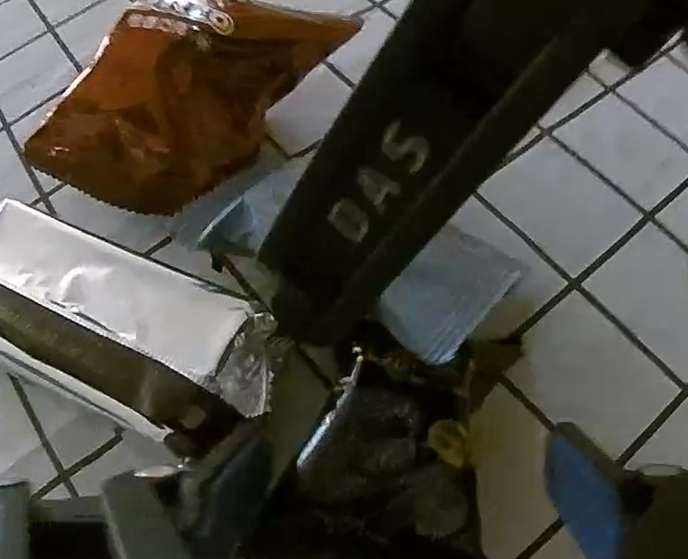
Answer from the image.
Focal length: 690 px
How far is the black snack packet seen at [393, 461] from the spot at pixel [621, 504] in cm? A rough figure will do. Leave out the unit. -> 7
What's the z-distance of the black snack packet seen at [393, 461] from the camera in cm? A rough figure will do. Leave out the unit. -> 16
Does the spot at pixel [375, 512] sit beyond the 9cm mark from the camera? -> Yes.
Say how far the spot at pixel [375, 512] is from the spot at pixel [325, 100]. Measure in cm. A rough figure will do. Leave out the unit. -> 16
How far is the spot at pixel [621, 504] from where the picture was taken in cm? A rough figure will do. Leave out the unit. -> 9
